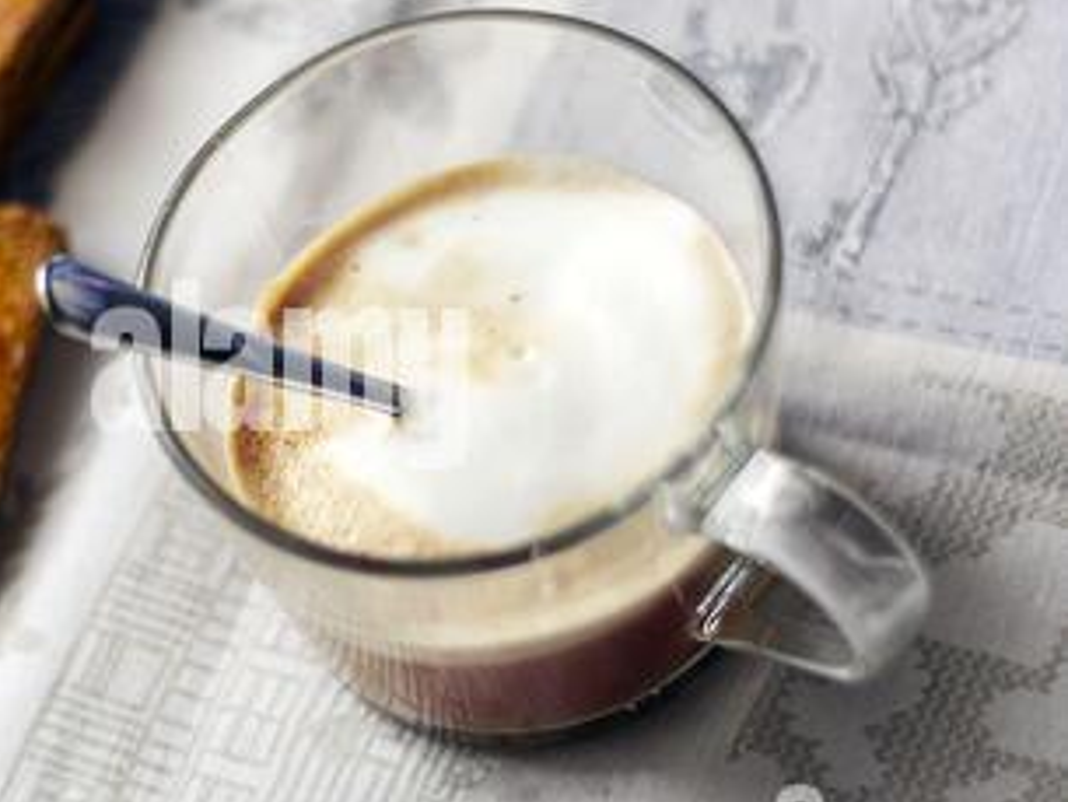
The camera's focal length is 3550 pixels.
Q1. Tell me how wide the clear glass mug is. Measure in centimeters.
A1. Roughly 8.8 cm.

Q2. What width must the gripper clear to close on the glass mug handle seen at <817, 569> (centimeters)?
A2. Roughly 3.3 cm.

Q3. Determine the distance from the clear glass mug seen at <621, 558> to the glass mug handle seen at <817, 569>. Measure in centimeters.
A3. Roughly 2.9 cm.

